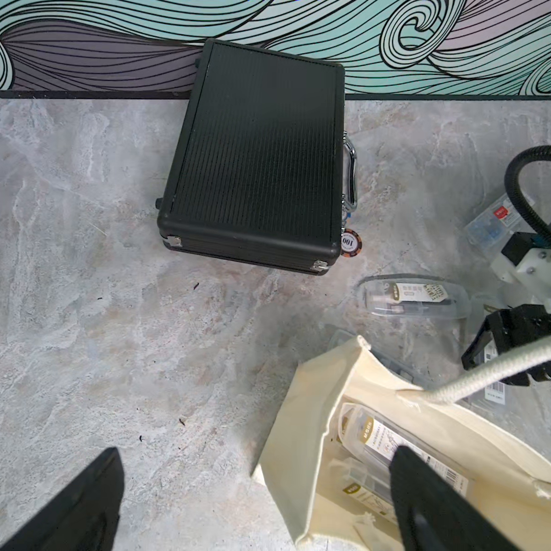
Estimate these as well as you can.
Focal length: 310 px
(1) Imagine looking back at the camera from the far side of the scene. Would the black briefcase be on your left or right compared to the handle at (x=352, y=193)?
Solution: Right.
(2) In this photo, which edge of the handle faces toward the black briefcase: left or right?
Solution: Left.
